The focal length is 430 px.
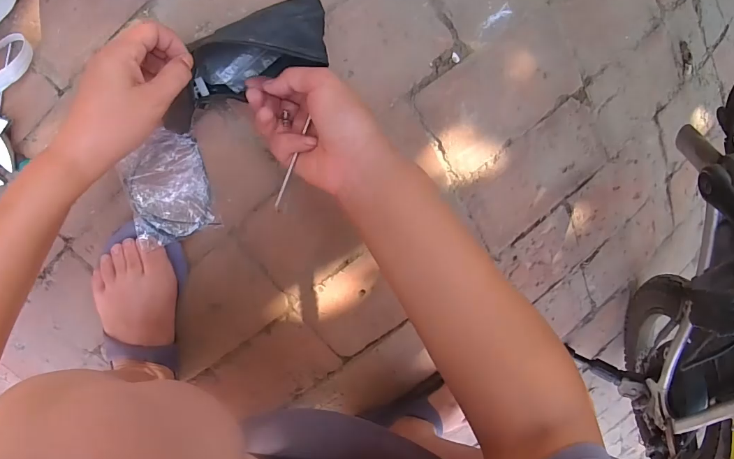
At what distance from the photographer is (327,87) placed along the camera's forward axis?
28.0 centimetres

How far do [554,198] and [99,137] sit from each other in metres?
0.531

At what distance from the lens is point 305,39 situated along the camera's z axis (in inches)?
12.16

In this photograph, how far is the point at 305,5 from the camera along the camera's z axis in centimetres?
34.1

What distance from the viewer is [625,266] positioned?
0.648 m

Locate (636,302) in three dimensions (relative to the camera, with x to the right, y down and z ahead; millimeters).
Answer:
(496, 108, 654)

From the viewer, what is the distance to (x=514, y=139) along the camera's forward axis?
498 mm

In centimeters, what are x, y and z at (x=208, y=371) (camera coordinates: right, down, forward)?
(-20.2, 18.5, 50.9)

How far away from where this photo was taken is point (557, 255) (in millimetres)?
584

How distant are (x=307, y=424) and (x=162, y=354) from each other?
0.176m

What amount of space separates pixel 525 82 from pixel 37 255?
1.714 ft

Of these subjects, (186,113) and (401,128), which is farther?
(401,128)

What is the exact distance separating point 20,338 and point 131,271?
0.236 metres

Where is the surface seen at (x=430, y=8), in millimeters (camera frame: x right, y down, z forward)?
(80, -233, 412)

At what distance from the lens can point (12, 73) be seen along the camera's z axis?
0.946 ft

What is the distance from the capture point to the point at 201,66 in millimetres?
346

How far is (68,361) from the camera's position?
45.0 cm

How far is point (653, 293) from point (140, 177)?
0.751 metres

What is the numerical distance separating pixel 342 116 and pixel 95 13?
0.274 m
